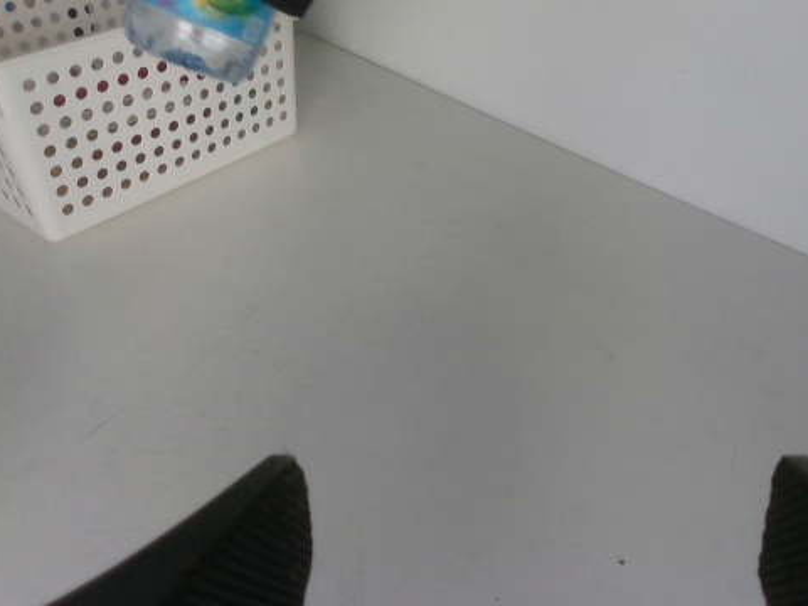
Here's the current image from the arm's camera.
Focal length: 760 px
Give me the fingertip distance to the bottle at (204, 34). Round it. approx 33 cm
